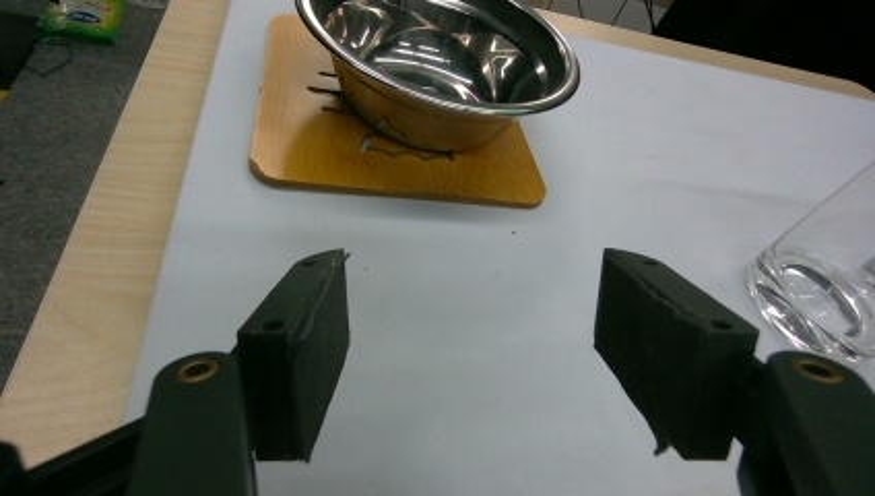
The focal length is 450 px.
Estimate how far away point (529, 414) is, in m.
0.154
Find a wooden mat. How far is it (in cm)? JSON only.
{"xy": [413, 170], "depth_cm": 20.9}
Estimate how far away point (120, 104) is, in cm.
107.2
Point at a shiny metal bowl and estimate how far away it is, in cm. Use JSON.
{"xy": [440, 54], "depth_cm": 25.5}
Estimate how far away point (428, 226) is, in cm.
19.5
